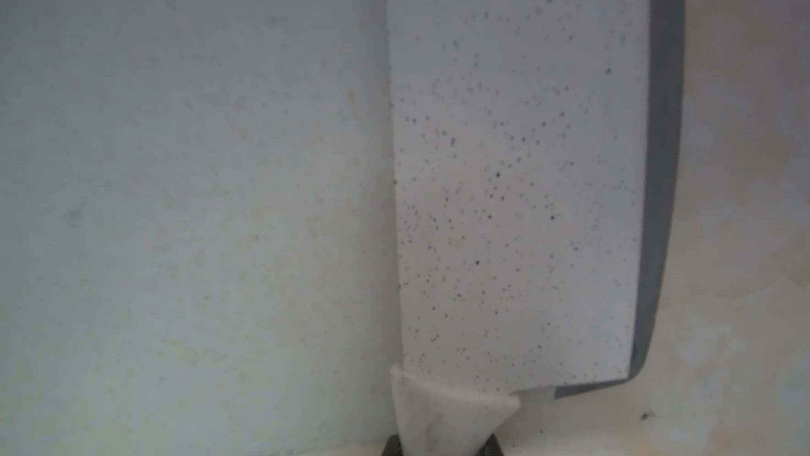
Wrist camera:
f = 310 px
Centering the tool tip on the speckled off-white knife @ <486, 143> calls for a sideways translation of 1.2cm right.
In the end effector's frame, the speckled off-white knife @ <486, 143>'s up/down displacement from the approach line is 7.7cm up.
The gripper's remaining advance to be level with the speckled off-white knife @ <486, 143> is 1.7cm.
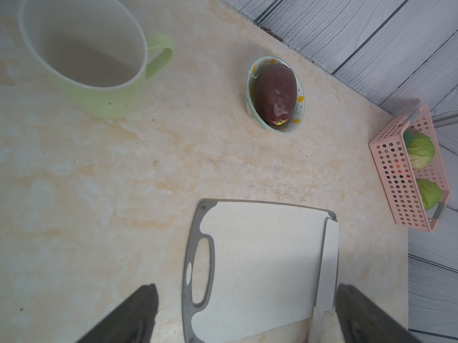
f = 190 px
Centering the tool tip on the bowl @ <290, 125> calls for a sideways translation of 9.1cm right.
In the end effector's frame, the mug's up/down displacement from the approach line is 11.8cm up.
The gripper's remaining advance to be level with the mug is 15.8cm.
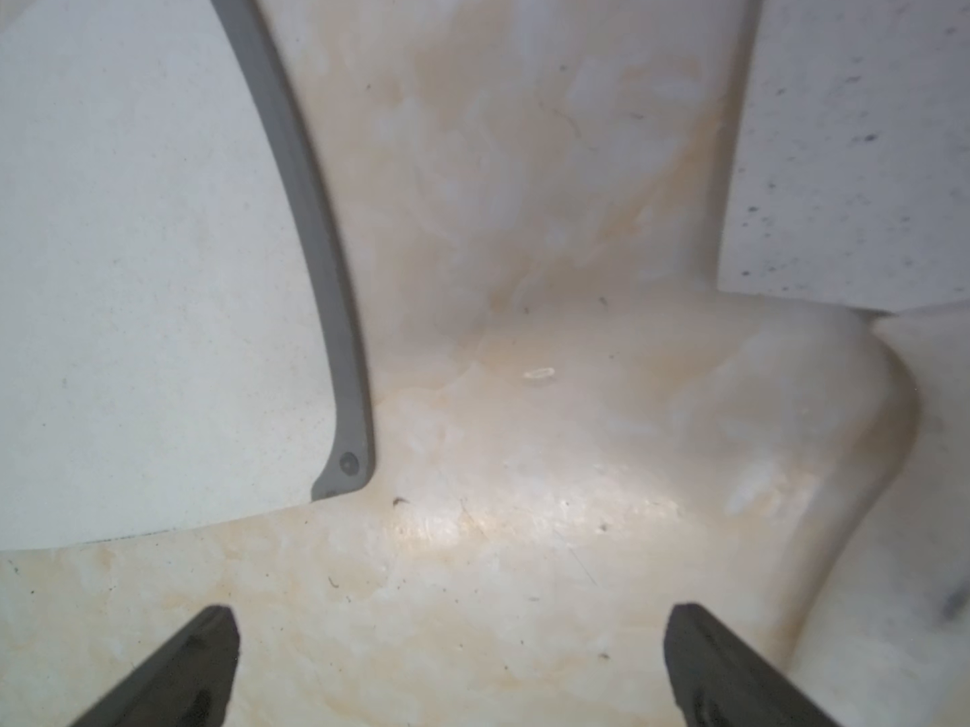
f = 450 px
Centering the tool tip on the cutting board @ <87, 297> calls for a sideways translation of 16.2cm left.
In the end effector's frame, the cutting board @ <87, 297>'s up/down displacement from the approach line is 1.4cm up.
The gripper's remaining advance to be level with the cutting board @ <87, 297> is 12.3cm.
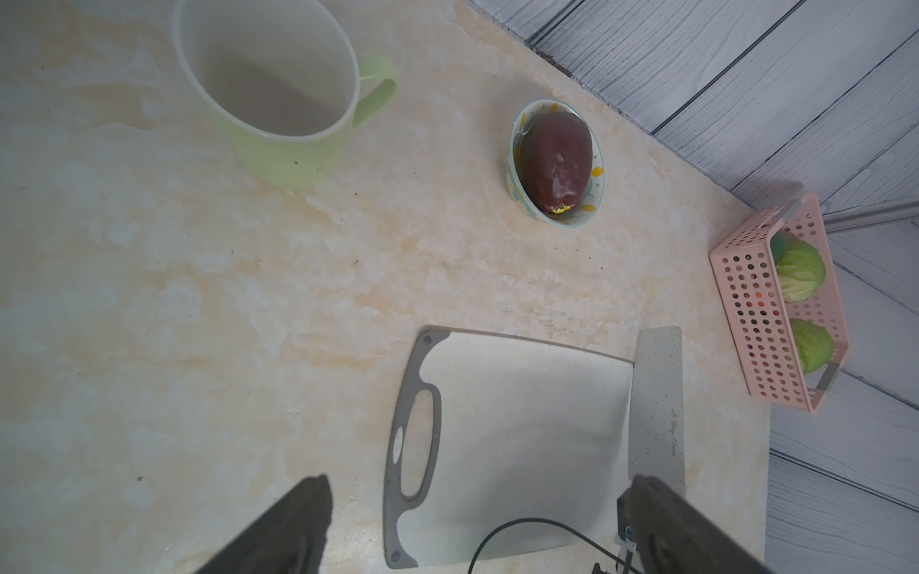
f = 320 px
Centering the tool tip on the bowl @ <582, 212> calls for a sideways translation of 12.2cm right.
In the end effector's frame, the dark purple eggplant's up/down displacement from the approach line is 6.8cm up.
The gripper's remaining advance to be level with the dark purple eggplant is 25.8cm.
